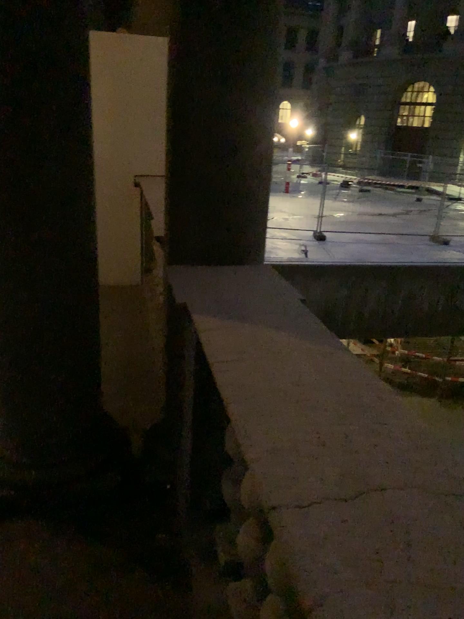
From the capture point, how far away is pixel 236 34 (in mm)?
1683

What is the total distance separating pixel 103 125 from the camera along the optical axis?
4.31 metres

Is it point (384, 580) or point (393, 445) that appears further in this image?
point (393, 445)

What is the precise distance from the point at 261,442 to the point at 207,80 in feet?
4.35

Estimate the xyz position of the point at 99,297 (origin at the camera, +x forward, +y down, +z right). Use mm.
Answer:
(4340, -45, -1118)

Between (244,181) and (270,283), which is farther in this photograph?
(244,181)

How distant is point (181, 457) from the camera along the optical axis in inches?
81.6

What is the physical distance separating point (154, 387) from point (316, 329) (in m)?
1.84

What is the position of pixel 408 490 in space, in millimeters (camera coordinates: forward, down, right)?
(724, 266, 251)

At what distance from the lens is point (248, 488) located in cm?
121

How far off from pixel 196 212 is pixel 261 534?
44.4 inches

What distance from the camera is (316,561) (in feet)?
2.00

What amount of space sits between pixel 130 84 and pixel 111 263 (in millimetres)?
1520

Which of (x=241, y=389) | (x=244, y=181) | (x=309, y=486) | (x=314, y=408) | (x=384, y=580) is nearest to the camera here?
(x=384, y=580)

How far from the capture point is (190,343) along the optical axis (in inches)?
75.3

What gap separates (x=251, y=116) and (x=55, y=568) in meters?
1.70

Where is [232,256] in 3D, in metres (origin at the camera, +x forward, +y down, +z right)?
(1.93, -0.18, 0.00)

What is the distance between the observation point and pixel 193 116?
1.77m

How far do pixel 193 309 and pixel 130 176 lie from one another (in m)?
3.33

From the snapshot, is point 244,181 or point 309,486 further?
point 244,181

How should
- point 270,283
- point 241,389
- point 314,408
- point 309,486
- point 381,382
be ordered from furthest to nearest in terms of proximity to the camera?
point 270,283
point 381,382
point 241,389
point 314,408
point 309,486

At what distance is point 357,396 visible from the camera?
3.23 feet

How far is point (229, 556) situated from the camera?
1412 mm
